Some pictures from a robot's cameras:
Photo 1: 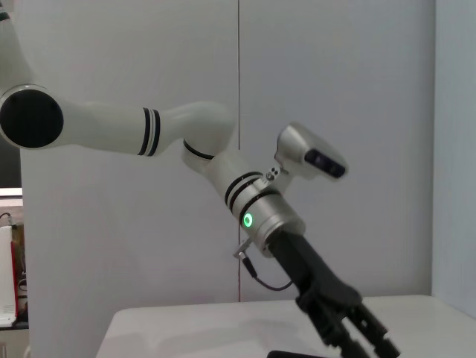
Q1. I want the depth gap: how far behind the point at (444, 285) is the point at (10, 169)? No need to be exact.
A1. Around 1.12 m

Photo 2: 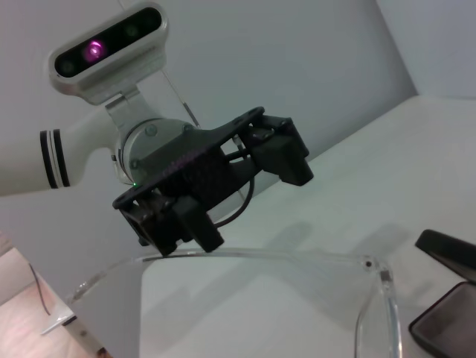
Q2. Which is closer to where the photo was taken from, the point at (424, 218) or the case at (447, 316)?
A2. The case at (447, 316)

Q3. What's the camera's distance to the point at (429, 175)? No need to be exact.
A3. Around 0.54 m

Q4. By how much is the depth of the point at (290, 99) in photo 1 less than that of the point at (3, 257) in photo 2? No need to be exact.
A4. 0.61 m

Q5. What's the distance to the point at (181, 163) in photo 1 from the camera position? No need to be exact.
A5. Around 0.75 m

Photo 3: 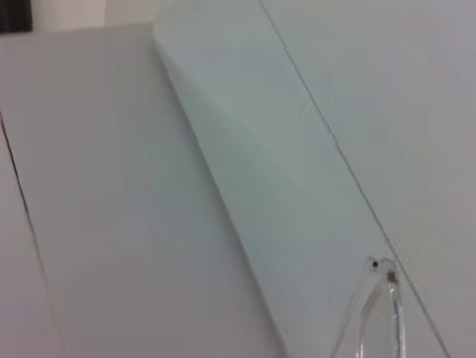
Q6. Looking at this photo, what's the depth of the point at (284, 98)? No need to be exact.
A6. Around 0.68 m

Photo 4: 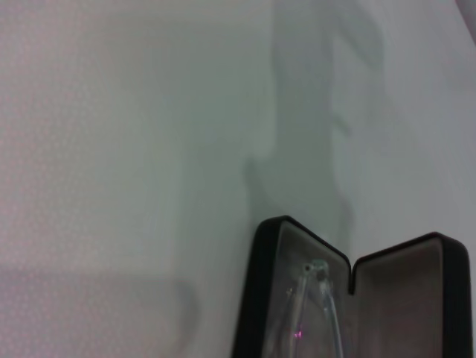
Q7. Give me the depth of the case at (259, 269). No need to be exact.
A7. Around 0.20 m

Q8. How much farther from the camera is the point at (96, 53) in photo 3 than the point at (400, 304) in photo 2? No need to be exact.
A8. 0.54 m

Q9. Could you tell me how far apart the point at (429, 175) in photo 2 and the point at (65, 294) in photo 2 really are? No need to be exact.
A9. Around 0.58 m

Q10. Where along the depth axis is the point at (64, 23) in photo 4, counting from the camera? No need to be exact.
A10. Around 0.15 m

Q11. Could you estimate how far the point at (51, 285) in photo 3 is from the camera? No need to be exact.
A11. Around 0.72 m

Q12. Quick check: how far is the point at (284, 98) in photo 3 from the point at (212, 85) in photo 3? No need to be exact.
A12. Around 0.20 m

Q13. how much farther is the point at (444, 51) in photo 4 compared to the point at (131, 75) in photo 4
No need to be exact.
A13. Around 0.35 m

